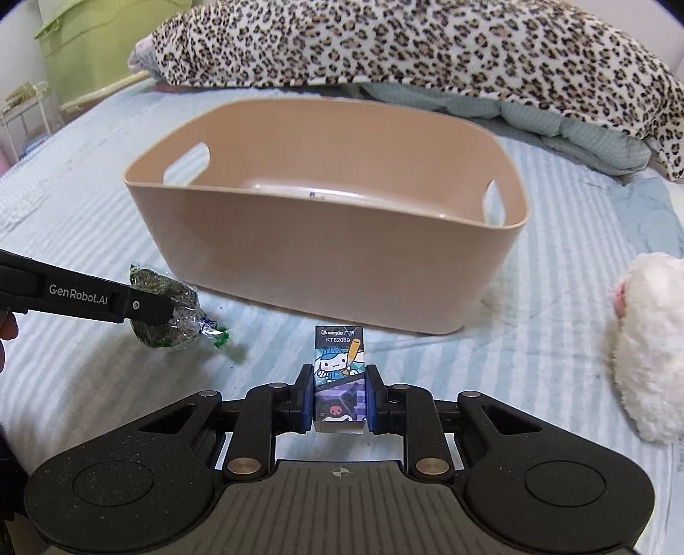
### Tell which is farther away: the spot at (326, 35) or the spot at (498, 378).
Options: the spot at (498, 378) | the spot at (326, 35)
the spot at (326, 35)

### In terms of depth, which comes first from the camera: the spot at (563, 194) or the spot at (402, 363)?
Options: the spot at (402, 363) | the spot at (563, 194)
the spot at (402, 363)

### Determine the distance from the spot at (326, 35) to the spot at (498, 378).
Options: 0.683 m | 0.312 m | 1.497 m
0.683 m

